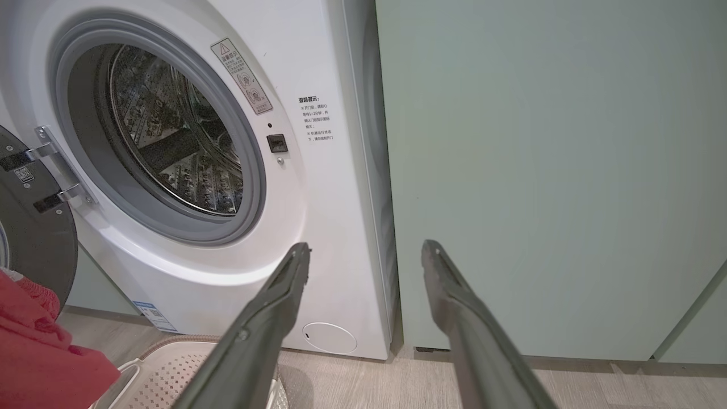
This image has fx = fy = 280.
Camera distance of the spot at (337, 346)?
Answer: 0.563 m
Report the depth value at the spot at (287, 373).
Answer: 0.594 m
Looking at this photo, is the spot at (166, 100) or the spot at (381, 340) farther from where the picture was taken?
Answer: The spot at (166, 100)
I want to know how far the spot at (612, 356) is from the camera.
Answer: 0.444 m
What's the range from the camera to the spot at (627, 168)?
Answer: 0.275 m
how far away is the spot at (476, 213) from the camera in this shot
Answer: 0.335 m
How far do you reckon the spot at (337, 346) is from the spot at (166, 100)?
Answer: 0.681 m
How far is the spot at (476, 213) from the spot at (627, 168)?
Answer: 0.154 m
